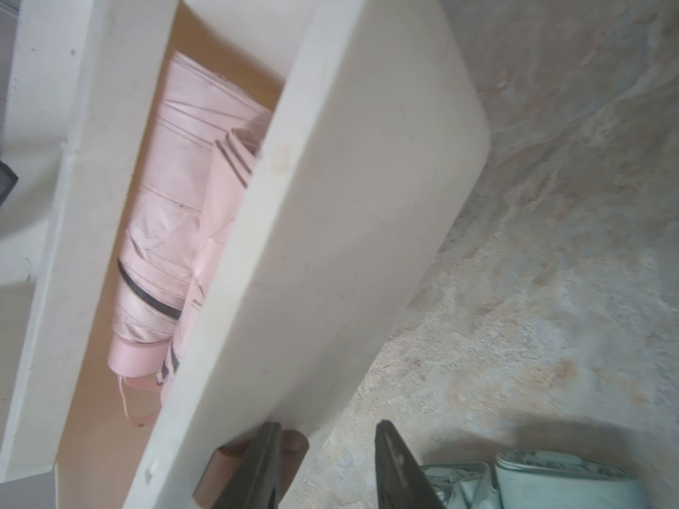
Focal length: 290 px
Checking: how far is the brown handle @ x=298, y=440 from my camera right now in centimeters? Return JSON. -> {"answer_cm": 9.8}
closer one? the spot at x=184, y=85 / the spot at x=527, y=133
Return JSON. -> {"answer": "spot at x=184, y=85"}
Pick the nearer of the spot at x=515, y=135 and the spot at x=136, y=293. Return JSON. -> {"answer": "spot at x=136, y=293"}
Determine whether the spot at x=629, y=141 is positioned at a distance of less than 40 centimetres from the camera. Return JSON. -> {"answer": true}
